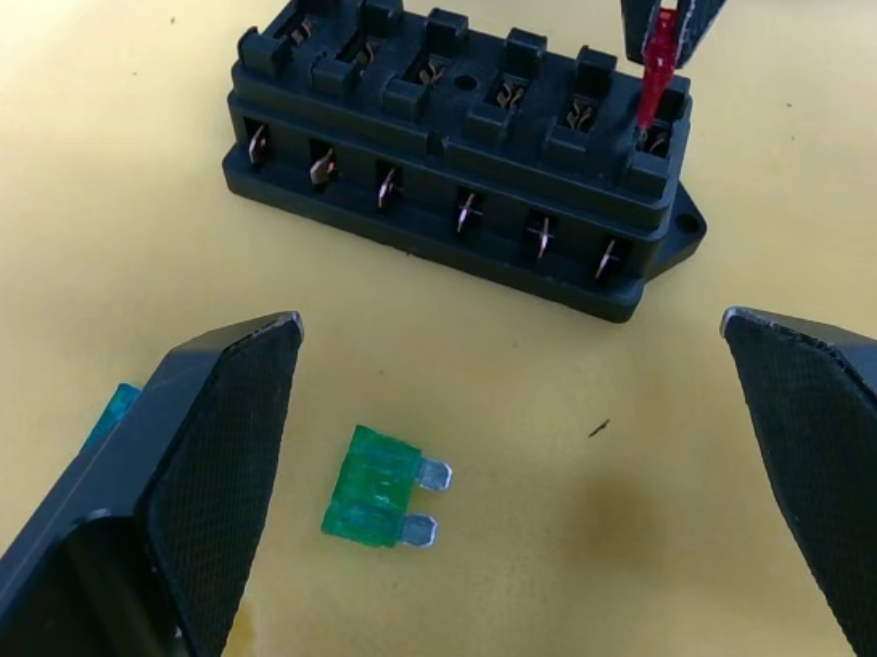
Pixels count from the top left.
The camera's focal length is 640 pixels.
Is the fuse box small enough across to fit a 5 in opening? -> yes
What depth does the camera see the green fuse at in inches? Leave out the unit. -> 4.2
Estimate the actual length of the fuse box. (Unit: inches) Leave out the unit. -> 4.2
